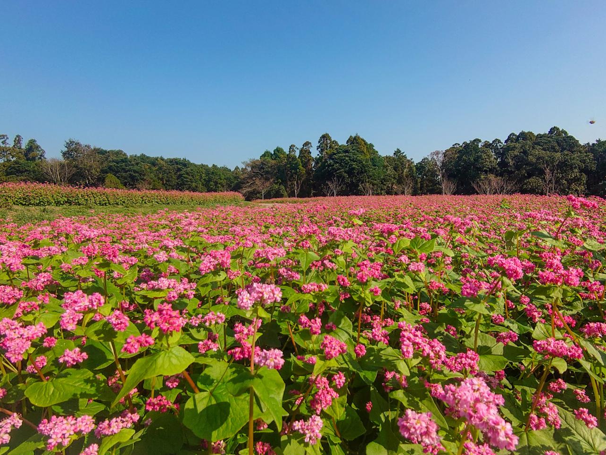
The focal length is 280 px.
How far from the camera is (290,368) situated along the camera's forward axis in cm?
213

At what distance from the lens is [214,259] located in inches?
113

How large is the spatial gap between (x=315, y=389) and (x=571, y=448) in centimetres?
160

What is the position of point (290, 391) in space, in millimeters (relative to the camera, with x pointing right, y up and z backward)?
(-75, -1127, -1922)

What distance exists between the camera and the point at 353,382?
2189mm

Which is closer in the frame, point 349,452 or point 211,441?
point 211,441

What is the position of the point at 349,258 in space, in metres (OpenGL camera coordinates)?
(0.60, -0.39, -3.42)

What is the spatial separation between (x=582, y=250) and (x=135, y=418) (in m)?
5.15

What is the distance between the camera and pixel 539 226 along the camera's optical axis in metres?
4.18

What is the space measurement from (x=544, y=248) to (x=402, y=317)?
2.70 metres

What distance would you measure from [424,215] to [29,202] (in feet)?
93.5

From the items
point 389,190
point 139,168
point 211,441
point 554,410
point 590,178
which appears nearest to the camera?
point 211,441

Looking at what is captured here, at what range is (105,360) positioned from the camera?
2055 mm

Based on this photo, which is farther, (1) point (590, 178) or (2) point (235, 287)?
(1) point (590, 178)

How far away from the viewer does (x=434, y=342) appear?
1.76 m

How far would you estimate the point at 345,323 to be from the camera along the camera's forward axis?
7.35 feet

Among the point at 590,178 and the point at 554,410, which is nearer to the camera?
the point at 554,410

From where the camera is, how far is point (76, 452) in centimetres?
178

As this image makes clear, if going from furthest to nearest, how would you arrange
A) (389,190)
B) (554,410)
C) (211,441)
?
(389,190) → (554,410) → (211,441)

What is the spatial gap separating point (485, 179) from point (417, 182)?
41.3ft

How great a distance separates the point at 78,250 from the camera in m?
3.98

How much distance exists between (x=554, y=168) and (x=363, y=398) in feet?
149

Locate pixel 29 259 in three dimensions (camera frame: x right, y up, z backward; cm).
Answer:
(-313, -37, -349)
